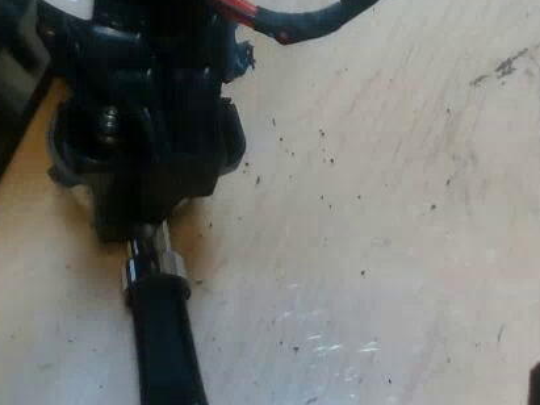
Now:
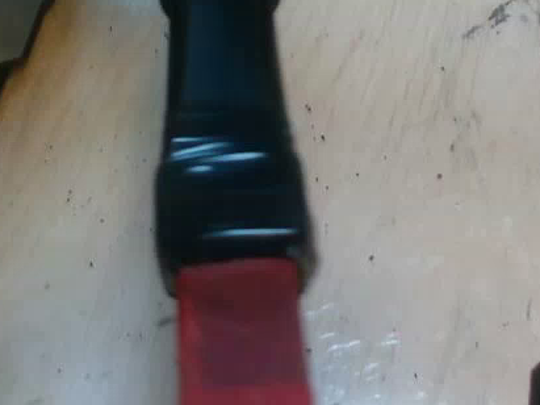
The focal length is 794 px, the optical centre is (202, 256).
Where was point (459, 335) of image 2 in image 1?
[433, 350]
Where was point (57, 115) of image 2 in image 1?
hidden
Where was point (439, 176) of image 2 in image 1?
[433, 207]
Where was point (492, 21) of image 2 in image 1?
[498, 72]
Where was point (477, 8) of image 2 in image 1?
[487, 59]
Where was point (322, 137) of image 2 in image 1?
[331, 160]
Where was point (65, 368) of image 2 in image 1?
[75, 340]
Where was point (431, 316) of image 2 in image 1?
[410, 330]
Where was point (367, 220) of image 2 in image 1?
[363, 238]
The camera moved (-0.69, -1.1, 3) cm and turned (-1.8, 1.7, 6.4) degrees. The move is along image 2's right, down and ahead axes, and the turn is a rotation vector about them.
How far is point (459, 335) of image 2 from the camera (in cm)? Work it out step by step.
Match in image 1: (433, 350)
Lens distortion: small
With the camera's turn undone = (433, 350) rotated by (1.8, -1.7, -6.4) degrees = (415, 299)
Disparity in x = 415 - 459 = -44 px
Pixels from centre = 415 - 202 = 213 px
Depth = (focal length · move right - pixels from centre · move ahead) / disparity = (794 · (-0.69) - 213 · 3) / (-44) = (-547.86 - 639) / (-44) = -1186.86 / (-44) = 27.0 cm
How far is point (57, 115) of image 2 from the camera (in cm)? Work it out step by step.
Match in image 1: hidden, so can't triangulate
Depth ≈ 32.7 cm
